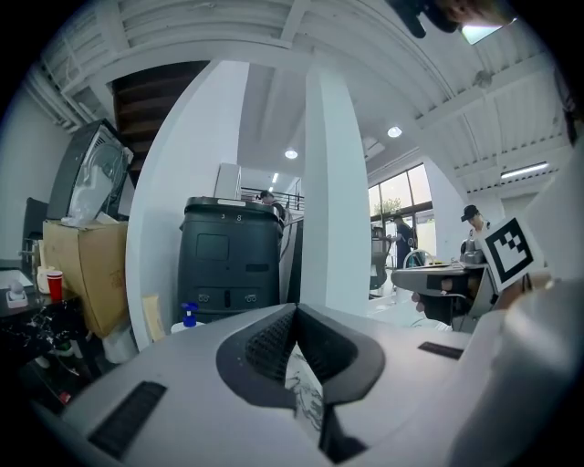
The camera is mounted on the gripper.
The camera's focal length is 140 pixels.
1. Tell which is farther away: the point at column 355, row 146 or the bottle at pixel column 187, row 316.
The more distant is the point at column 355, row 146.
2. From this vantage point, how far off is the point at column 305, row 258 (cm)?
Roughly 60.8 centimetres.
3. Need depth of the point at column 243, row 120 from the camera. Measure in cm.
About 337.8 centimetres.
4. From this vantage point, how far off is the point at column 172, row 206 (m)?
The depth is 0.673 metres.
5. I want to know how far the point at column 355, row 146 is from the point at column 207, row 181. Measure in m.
My estimate is 1.421 metres.
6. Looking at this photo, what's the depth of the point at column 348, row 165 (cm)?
Roughly 51.5 centimetres from the viewpoint.
